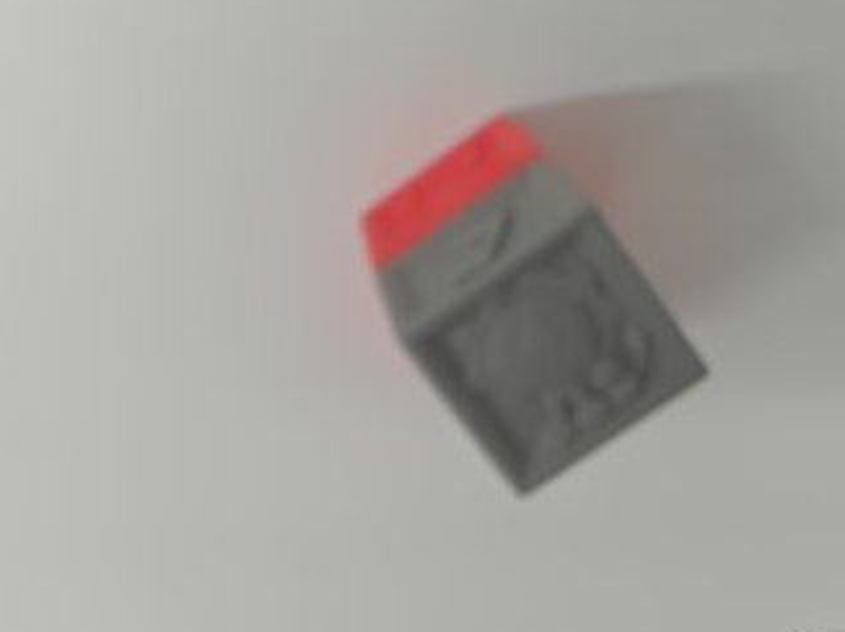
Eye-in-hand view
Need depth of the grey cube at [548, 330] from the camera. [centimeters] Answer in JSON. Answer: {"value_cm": 31.1}
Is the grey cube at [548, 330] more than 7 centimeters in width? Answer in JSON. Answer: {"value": false}
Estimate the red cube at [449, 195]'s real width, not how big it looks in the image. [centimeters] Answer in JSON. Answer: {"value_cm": 5.3}
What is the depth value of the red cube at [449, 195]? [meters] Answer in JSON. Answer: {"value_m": 0.366}
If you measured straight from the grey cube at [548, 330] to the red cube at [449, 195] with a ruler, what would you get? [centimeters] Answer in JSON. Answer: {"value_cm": 6.9}
